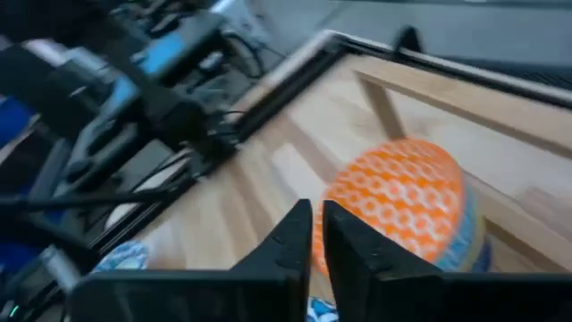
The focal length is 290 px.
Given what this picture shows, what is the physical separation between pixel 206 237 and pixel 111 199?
233 millimetres

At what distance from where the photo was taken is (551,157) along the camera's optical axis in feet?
0.947

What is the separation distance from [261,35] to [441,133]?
129.47 inches

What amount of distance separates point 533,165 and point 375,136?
19.1 centimetres

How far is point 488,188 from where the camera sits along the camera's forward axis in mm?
303

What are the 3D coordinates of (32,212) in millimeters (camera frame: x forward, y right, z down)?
(561, -504, 98)

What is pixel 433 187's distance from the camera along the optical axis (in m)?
0.185

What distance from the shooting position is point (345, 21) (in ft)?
9.153

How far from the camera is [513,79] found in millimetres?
354

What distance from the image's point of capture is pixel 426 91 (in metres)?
0.203

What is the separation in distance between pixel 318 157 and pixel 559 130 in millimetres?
345

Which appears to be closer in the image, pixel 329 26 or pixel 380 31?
pixel 380 31

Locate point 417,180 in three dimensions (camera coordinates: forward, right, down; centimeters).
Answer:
(19.9, 8.9, 1.2)

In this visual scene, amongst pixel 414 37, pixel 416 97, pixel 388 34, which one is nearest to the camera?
pixel 416 97

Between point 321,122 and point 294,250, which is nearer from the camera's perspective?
point 294,250

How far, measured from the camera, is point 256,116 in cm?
63.7

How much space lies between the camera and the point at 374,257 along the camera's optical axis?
64 millimetres
